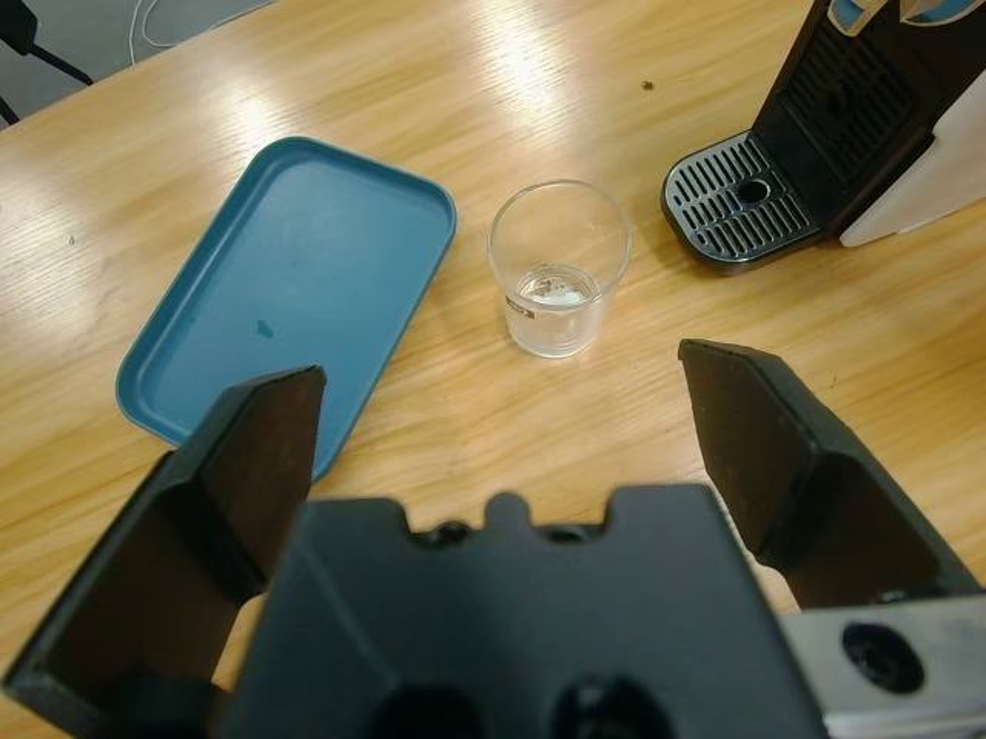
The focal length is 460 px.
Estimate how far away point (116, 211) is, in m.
0.359
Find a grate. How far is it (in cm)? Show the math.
Pixel: (731, 203)
Endpoints: (699, 153), (764, 255)
Size in the image = √((764 − 699)² + (255 − 153)²) = 121 px
Real size ≈ 8.1 cm
Distance = focal length × real size / size in the image = 460 × 8.1 / 121 = 30.8 cm
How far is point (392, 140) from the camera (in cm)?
35.2
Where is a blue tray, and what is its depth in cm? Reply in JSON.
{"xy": [316, 260], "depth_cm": 33.1}
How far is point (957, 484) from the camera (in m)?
0.261
